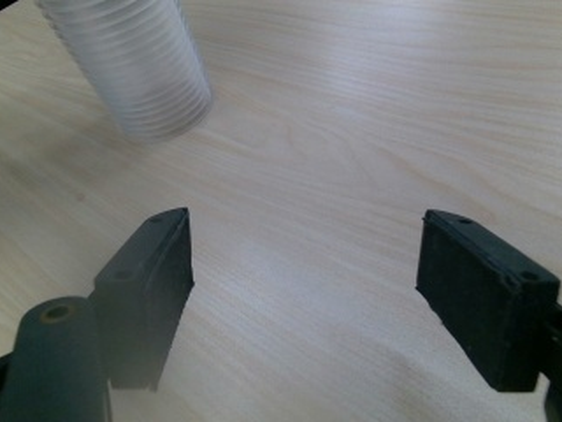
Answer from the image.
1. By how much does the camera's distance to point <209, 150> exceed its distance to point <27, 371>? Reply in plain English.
by 179 mm
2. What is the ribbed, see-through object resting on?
A light wood-grain surface
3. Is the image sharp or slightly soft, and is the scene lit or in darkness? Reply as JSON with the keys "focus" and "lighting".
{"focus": "slightly soft", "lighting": "lit"}
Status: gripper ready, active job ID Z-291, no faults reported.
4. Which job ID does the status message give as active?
Z-291
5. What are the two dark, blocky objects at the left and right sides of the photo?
They are the fingers of the gripper.
